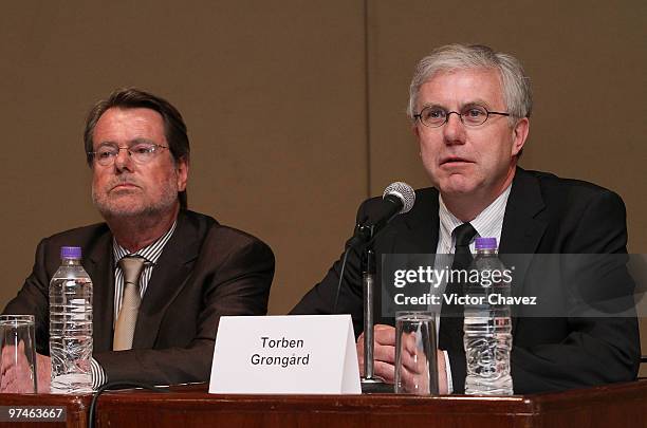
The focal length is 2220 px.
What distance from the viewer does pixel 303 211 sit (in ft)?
30.1

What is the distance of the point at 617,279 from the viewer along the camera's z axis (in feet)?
16.9

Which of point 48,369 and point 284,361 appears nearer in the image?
point 284,361

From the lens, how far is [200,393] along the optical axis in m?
4.15

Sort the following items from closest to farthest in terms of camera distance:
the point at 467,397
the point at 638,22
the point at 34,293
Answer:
the point at 467,397, the point at 34,293, the point at 638,22

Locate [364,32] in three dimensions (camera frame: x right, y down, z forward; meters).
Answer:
(0.16, -0.73, 8.93)

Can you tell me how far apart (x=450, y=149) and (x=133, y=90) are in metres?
1.66

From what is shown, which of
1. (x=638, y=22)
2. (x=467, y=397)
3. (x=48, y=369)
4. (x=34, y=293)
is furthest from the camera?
(x=638, y=22)

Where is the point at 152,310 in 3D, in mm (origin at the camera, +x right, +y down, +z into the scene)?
(-500, 282, 6484)

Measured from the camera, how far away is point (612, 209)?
17.9 feet

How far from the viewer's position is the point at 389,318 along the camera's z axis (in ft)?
18.6

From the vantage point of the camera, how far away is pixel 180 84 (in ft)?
31.0

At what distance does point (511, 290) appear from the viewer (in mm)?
5324

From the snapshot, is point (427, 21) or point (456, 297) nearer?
point (456, 297)

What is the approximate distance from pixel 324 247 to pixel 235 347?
196 inches

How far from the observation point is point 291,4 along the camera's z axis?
362 inches

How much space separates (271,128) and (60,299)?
11.7ft

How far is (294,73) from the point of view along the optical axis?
30.1 ft

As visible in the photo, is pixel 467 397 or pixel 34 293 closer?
pixel 467 397

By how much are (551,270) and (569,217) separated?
6.3 inches

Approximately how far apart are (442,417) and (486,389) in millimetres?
514

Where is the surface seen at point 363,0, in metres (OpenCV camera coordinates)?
(0.16, -0.86, 8.94)

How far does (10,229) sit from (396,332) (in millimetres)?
5860
